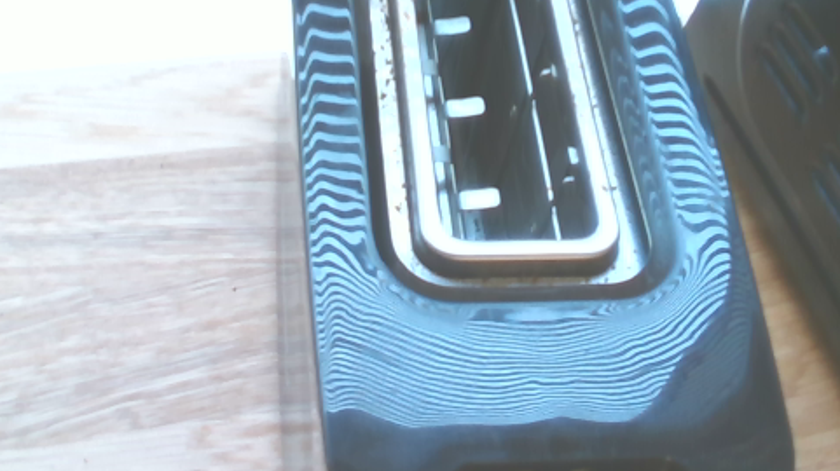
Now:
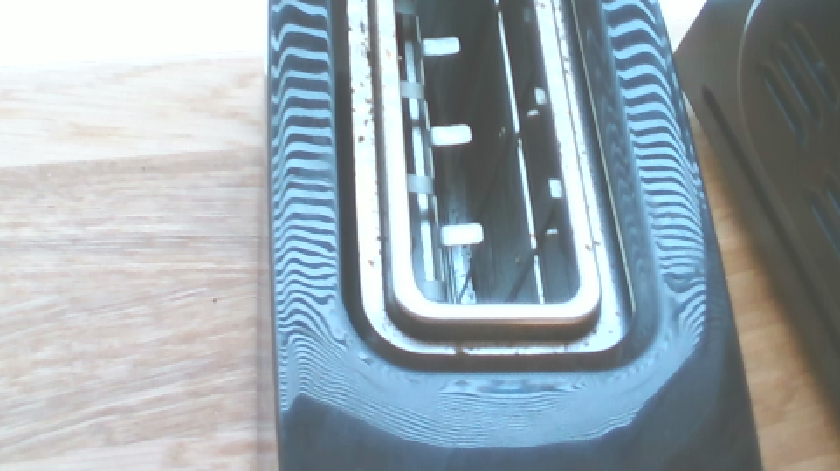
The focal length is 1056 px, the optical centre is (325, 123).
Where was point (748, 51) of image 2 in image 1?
[747, 36]
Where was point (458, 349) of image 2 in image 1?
[484, 284]
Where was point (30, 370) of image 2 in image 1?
[56, 359]
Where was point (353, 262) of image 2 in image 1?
[381, 205]
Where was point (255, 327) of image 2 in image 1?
[276, 314]
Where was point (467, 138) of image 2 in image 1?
[480, 110]
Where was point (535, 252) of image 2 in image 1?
[552, 203]
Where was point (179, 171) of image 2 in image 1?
[196, 167]
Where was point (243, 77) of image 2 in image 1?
[256, 77]
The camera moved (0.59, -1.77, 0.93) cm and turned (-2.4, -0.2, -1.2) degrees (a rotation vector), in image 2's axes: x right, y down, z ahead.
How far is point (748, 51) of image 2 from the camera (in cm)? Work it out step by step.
Match in image 1: (747, 36)
Lens distortion: small
Without the rotation = (747, 36) rotated by (2.4, 0.2, 1.2) degrees = (755, 0)
Disparity in y = 0 − 51 = -51 px
Pixels from centre = 0 − 123 = -123 px
Depth = (focal length × move down − pixels from centre × move ahead) / disparity = (1056 × (-1.77) − (-123) × 0.93) / (-51) = (-1869.12 − (-114.39)) / (-51) = -1754.73 / (-51) = 34.4 cm
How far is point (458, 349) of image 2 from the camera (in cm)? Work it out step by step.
Match in image 1: (484, 284)
Lens distortion: small
Without the rotation = (484, 284) rotated by (2.4, 0.2, 1.2) degrees = (484, 242)
Disparity in y = 242 − 349 = -107 px
Pixels from centre = 242 − 123 = 119 px
Depth = (focal length × move down − pixels from centre × move ahead) / disparity = (1056 × (-1.77) − 119 × 0.93) / (-107) = (-1869.12 − 110.67) / (-107) = -1979.79 / (-107) = 18.5 cm
